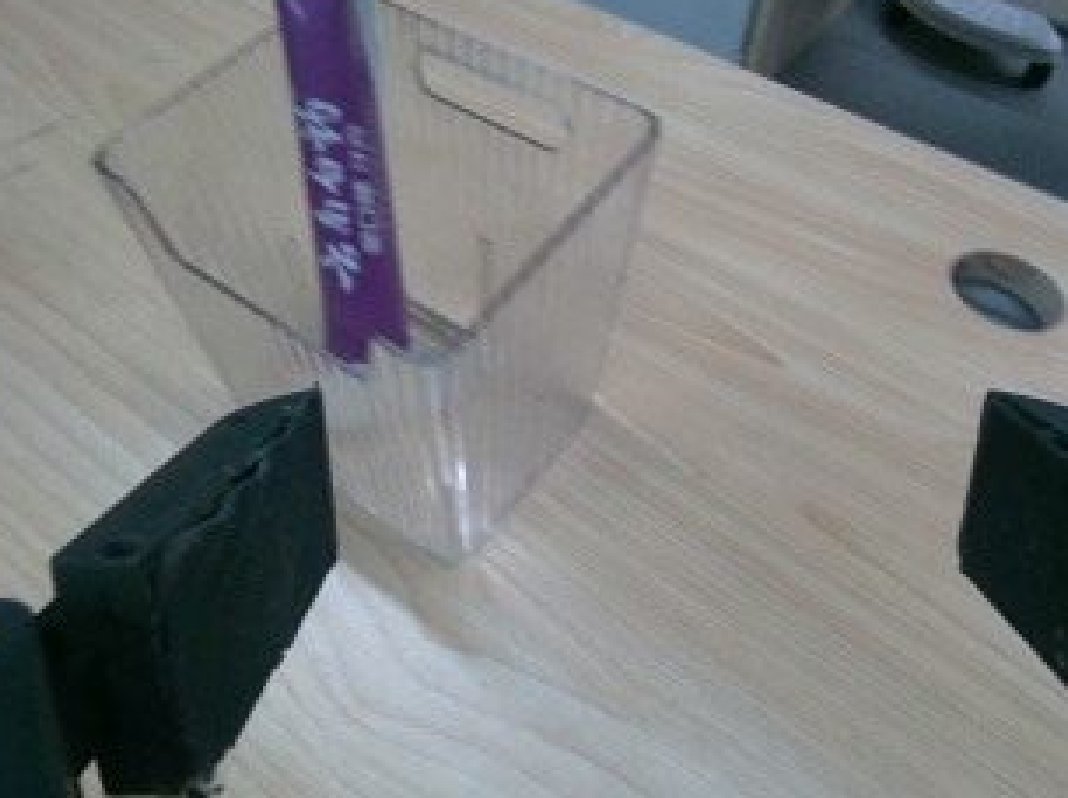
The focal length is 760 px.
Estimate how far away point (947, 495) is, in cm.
26.3
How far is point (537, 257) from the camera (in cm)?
16.3
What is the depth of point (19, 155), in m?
0.339
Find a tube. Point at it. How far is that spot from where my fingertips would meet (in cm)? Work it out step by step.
Where the fingertips would meet: pixel (643, 421), depth ≈ 11.2 cm
Tube: pixel (341, 187), depth ≈ 20.8 cm
Forward = object depth - fingertip depth = 20.8 - 11.2 = 9.6 cm
Right of the fingertips ≈ -7.5 cm
Down from the fingertips ≈ -5.8 cm
Distance = √(forward² + right² + down²) = √(9.6² + (-7.5)² + (-5.8)²) = 13.5 cm
